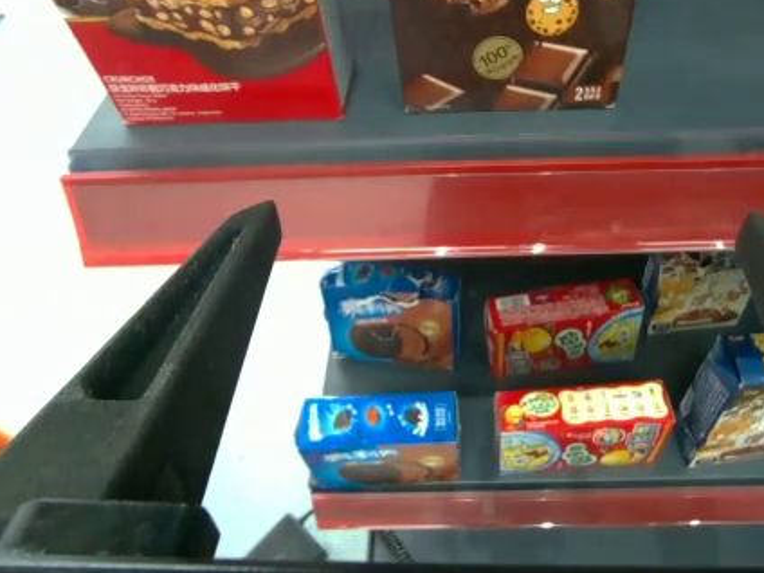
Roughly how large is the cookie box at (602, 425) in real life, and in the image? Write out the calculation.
Actual size ≈ 14.7 cm
Opposite edges: (499, 433), (673, 421)
Size in the image = √((673 - 499)² + (433 - 421)²) = 174 px
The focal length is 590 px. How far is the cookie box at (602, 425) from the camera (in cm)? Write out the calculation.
Distance = focal length × actual size / size in the image = 590 × 14.7 / 174 = 49.8 cm
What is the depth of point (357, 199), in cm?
24.3
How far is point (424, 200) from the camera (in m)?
0.24
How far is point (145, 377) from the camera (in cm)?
8.4
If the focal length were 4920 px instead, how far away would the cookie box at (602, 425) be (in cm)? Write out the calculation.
Distance = focal length × actual size / size in the image = 4920 × 14.7 / 174 = 415.7 cm
